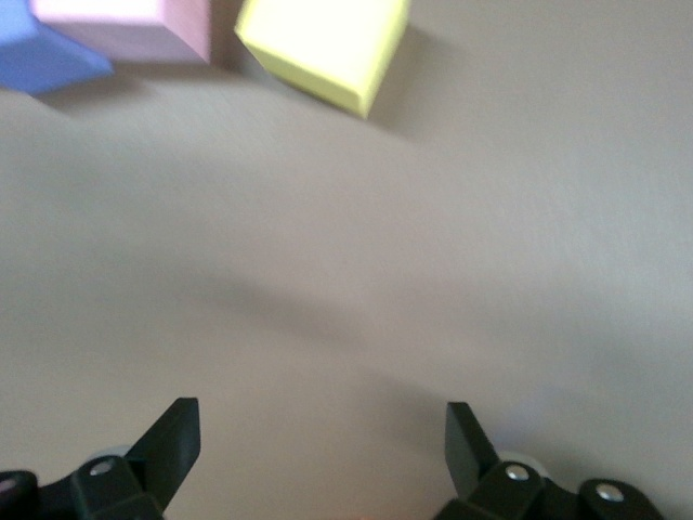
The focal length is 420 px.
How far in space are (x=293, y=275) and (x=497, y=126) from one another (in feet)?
0.508

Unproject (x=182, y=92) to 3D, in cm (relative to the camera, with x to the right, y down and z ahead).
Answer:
(-10.4, -10.7, 25.9)

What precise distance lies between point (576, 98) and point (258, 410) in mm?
281

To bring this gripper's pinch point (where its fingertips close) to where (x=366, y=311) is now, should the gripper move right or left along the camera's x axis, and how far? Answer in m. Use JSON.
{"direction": "right", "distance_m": 0.021}

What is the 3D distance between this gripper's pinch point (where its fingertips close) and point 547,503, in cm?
8.7

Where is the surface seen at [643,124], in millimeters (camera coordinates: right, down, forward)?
(173, -83, 244)

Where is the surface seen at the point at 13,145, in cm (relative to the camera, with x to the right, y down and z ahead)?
(-21.9, -7.7, 27.0)

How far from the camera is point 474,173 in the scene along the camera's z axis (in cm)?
25.5

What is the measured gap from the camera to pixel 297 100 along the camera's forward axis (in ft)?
0.837

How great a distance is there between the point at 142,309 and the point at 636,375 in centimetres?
32.6

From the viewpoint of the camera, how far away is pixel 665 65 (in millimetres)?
239

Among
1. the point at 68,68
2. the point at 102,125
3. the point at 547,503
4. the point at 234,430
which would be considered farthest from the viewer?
the point at 234,430

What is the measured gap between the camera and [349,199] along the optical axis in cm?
26.2

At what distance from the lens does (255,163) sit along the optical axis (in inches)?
10.33

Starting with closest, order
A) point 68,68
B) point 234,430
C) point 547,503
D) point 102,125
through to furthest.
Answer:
point 547,503, point 68,68, point 102,125, point 234,430

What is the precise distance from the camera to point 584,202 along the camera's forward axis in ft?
0.829

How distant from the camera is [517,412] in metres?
0.274

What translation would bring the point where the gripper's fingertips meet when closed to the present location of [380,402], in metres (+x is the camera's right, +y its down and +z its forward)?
(0.031, 0.030, 0.115)

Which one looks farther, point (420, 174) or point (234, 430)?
point (234, 430)

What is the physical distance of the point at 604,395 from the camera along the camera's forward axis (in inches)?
10.61

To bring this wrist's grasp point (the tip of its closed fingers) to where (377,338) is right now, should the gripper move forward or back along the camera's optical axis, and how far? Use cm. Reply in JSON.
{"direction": "forward", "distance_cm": 10.9}

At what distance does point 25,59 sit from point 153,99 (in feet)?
0.207

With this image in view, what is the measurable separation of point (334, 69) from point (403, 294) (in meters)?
0.138

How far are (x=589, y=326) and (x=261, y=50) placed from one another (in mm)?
249

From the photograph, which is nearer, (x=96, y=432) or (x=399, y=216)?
(x=399, y=216)

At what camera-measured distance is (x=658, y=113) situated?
24.3cm

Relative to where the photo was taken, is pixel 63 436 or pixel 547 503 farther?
pixel 63 436
